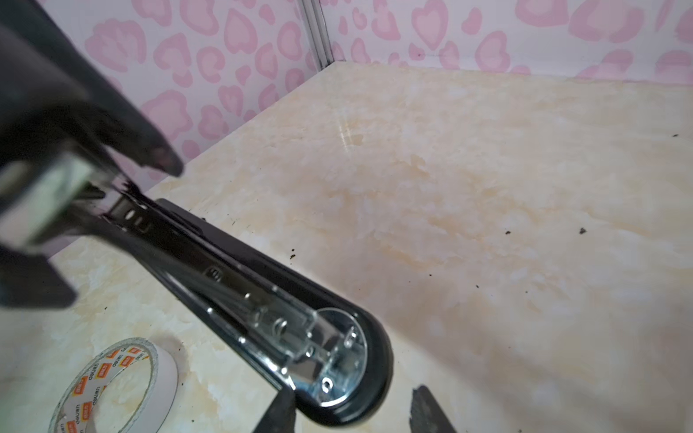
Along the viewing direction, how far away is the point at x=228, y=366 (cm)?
25.0 centimeters
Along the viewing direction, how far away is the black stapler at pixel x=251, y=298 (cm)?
10.0 centimeters
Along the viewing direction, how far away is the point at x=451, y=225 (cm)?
28.7 centimeters
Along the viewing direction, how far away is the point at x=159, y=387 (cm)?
23.3 centimeters
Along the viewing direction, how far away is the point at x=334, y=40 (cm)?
72.0 centimeters
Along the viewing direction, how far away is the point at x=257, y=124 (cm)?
57.7 centimeters
